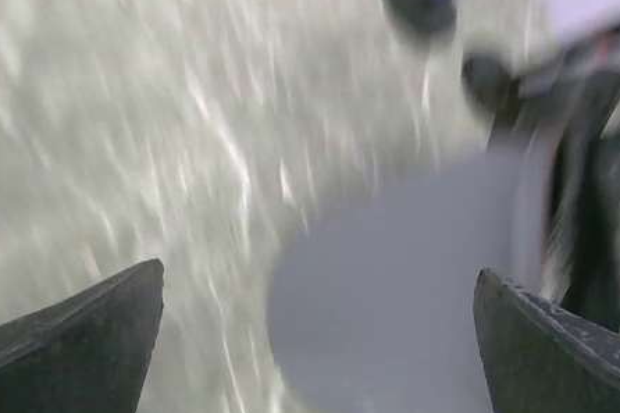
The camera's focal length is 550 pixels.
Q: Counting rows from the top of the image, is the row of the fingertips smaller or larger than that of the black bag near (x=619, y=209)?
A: larger
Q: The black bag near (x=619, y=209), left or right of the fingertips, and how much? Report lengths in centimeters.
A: 13.7 cm to the right
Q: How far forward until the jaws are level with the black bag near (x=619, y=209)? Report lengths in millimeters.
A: 84 mm
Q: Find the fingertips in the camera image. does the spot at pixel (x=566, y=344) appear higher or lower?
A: lower
